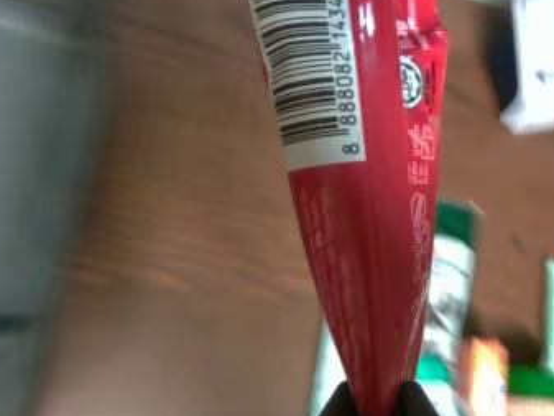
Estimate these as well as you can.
Question: what depth is the spot at (142, 301) at
[cm]
Answer: Around 44.0 cm

Question: How far is the spot at (148, 395) from me, looking through this camera in cm?
Answer: Around 42.6 cm

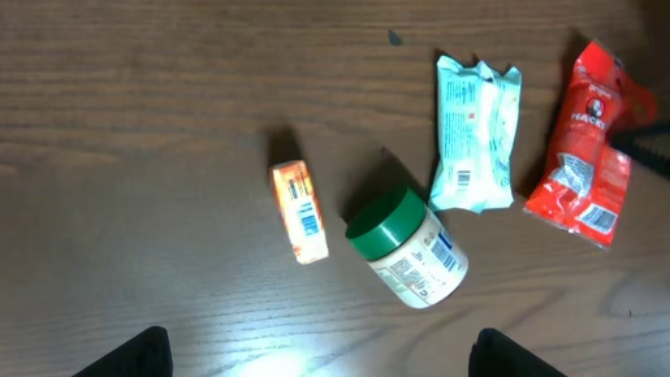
Question: what depth is the spot at (476, 182) at
[cm]
Answer: Around 37.7 cm

Question: How far is the spot at (597, 352) from me, looking through this camera in cm?
Answer: Around 45.5 cm

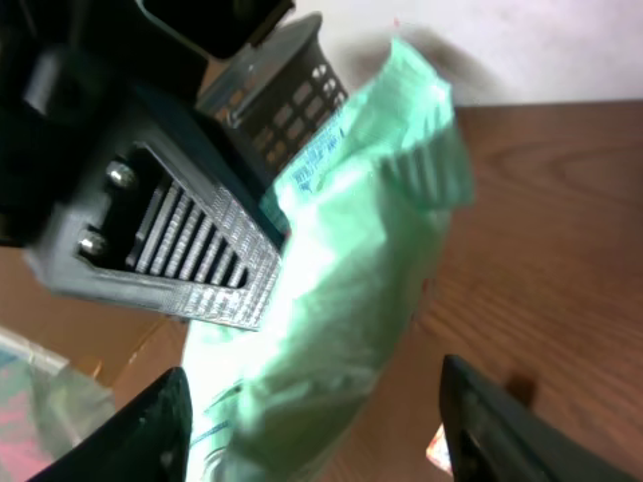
Question: what depth is the spot at (367, 35) at
[cm]
Answer: Around 72.4 cm

Question: How far is the spot at (498, 331) from me, looking through this camera in cm?
Answer: Around 43.1 cm

